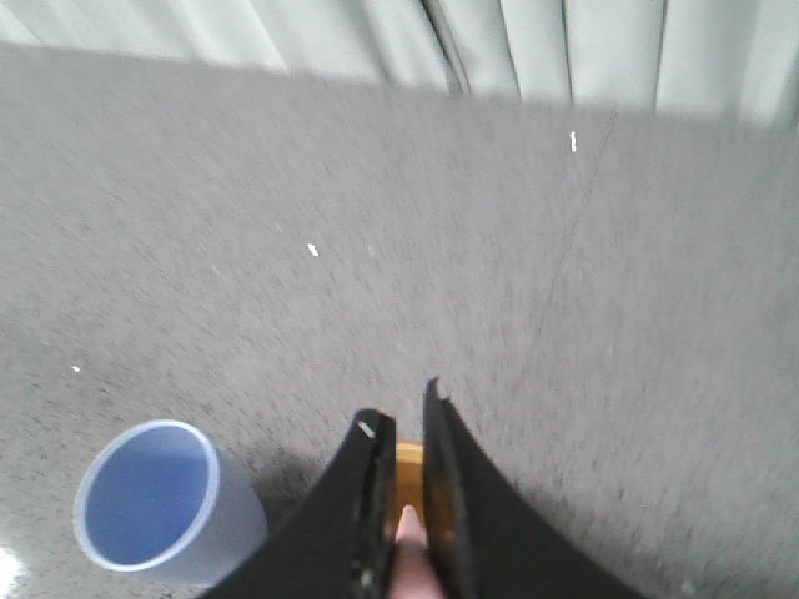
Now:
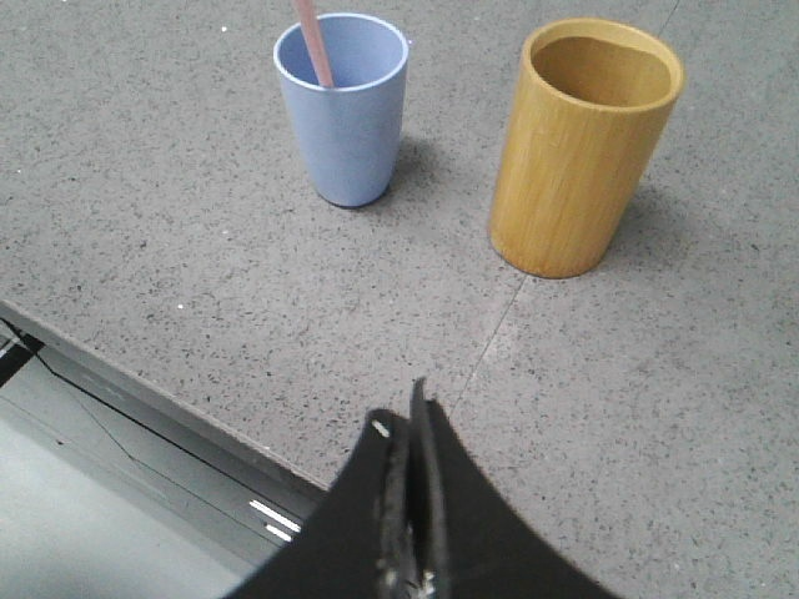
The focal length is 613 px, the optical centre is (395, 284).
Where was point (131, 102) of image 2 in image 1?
[18, 454]
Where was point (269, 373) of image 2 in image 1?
out of view
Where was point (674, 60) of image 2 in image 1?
hidden
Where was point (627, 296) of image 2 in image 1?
out of view
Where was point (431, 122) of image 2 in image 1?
[316, 427]
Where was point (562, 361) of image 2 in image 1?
out of view
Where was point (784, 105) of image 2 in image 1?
[724, 326]
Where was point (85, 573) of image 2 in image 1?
out of view
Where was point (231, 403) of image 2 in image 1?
out of view
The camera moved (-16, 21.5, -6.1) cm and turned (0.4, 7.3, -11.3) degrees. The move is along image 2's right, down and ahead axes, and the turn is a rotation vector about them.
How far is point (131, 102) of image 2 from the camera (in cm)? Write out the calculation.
Same point in image 1: (18, 454)
Lens distortion: small
Corrected for the turn = (18, 454) rotated by (-0.4, -7.3, 11.3) degrees = (-130, 382)
Parallax in y = 382 - 102 = 280 px
Pixels from centre = 382 - 284 = 98 px
Depth = (focal length × move down - pixels from centre × move ahead) / parallax = (613 × 21.5 - 98 × (-6.1)) / 280 = (13179.5 - (-597.8)) / 280 = 13777.3 / 280 = 49.2 cm
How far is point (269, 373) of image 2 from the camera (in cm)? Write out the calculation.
Same point in image 1: out of view, so can't triangulate
Estimated depth ≈ 35.3 cm
